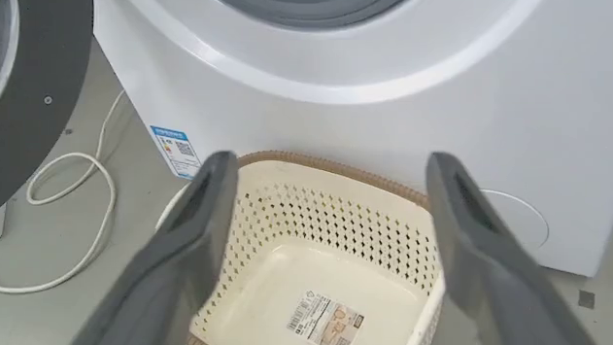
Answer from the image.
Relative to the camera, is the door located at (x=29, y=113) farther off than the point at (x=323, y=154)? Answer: no
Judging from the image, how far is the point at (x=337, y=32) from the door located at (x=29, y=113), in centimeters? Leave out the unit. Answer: 31.0
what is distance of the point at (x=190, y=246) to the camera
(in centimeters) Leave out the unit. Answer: 8.7
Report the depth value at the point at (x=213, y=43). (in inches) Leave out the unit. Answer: 21.5
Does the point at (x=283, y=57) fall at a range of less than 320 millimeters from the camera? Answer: no
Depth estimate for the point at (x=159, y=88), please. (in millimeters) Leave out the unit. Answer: 631
